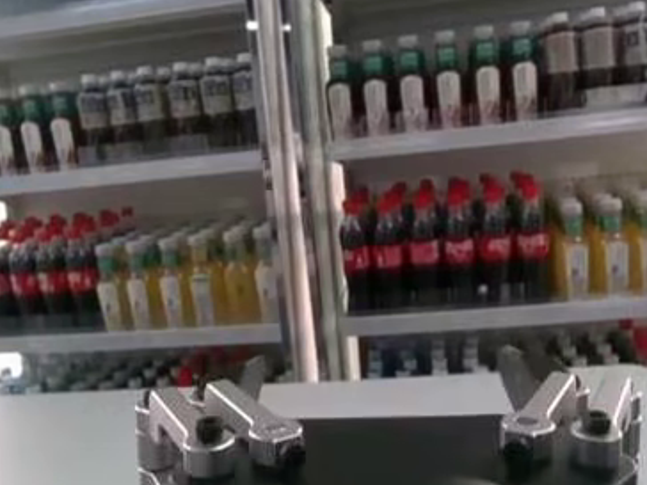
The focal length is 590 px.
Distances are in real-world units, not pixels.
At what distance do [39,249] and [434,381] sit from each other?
103.4 cm

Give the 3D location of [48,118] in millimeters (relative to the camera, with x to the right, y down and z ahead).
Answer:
(-606, -276, 1350)

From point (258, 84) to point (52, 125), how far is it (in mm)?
553

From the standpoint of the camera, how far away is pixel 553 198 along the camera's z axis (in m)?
1.204

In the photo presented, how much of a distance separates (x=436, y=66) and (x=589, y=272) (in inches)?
20.00

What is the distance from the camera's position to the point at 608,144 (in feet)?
4.563

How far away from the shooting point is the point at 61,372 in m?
1.503

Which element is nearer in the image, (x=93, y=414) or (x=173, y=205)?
(x=93, y=414)

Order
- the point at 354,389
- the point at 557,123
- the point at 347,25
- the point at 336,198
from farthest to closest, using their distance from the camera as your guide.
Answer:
the point at 347,25, the point at 336,198, the point at 557,123, the point at 354,389

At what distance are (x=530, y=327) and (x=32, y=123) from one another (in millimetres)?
1212

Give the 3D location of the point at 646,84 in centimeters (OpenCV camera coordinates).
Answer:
(61.6, -30.1, 107.3)

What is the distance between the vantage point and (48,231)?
4.660 feet

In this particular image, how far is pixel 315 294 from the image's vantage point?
1166 millimetres

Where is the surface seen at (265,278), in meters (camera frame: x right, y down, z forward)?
(-0.118, 0.074, 1.245)

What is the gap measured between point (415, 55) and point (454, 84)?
3.86 inches

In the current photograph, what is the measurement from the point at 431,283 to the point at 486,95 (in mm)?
388

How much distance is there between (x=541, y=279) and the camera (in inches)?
44.87

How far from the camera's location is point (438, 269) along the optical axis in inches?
46.26

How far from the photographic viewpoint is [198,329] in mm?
1264

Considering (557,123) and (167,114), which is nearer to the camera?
(557,123)

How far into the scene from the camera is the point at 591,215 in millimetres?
1128

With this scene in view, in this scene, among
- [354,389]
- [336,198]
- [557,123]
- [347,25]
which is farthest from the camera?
[347,25]

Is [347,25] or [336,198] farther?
[347,25]
